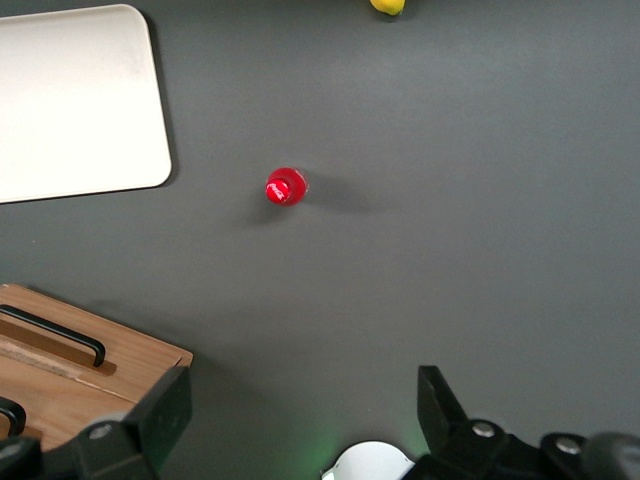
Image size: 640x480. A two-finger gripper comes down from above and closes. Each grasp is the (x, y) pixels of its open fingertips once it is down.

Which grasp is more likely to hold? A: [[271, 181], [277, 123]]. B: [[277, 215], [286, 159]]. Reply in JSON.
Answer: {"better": "B", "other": "finger_hits_object"}

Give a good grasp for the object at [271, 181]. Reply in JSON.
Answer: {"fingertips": [[278, 164], [293, 209]]}

